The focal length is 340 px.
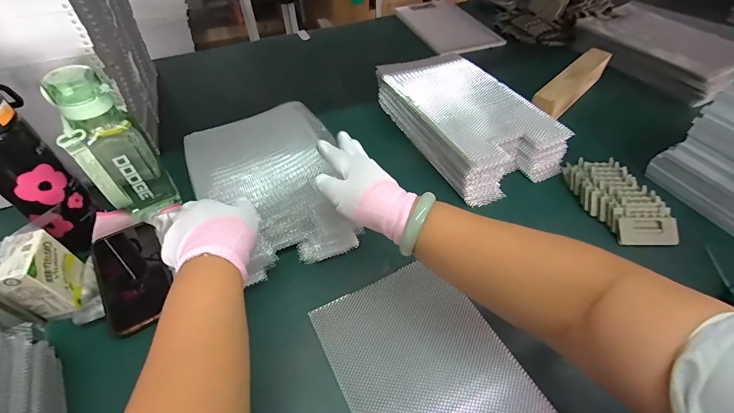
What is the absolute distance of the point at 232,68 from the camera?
0.97 m

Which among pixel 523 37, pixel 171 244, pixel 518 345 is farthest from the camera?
pixel 523 37

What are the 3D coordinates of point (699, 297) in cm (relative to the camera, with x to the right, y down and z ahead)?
(25.1, 6.9, 25.9)

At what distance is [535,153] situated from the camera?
58.1 cm

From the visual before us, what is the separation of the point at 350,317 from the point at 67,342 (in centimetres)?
37.3

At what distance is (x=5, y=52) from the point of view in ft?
1.46

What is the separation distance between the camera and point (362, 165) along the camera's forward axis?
399mm

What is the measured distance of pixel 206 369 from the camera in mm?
254

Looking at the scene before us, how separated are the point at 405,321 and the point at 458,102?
0.39 metres

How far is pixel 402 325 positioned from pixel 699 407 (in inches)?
11.56

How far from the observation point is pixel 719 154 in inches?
19.59

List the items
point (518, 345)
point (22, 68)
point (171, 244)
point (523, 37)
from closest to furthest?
point (171, 244) < point (518, 345) < point (22, 68) < point (523, 37)

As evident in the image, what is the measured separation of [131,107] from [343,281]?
0.46 metres

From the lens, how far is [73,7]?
1.445 feet

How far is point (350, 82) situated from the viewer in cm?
100.1

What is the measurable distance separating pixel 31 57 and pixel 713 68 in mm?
1155

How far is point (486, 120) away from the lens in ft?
1.92

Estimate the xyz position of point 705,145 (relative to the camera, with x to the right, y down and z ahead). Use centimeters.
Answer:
(50.2, -9.1, 50.9)

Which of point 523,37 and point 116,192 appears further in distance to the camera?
point 523,37

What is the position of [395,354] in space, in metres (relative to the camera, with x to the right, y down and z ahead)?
(0.035, 0.186, 0.430)

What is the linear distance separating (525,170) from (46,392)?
2.338 feet

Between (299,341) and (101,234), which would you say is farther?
(101,234)

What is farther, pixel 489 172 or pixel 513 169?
pixel 513 169
